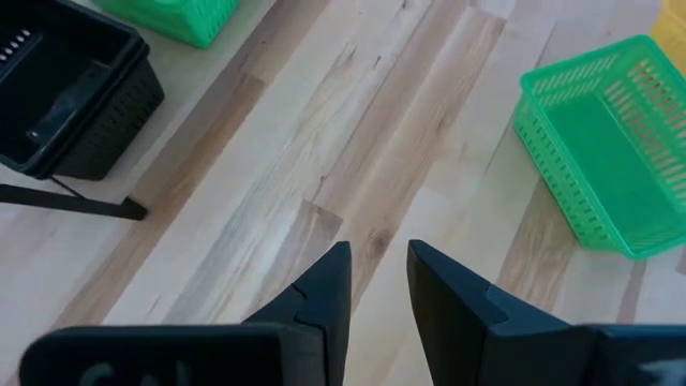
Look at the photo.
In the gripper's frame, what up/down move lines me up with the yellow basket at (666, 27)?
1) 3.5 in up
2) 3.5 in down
1
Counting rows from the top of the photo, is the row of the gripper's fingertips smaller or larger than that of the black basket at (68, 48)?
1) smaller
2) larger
2
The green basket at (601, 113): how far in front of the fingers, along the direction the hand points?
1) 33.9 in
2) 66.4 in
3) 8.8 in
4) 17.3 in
3
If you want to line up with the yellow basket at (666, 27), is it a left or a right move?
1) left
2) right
2
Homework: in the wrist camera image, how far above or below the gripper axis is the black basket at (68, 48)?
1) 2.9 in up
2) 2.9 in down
1
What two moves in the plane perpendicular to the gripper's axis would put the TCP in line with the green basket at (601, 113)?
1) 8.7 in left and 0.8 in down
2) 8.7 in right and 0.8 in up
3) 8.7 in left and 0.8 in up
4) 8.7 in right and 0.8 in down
2
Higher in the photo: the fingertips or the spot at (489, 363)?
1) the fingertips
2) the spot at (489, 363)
1
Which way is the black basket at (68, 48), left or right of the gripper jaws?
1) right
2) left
2
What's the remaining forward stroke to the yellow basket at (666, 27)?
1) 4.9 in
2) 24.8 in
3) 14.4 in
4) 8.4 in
4
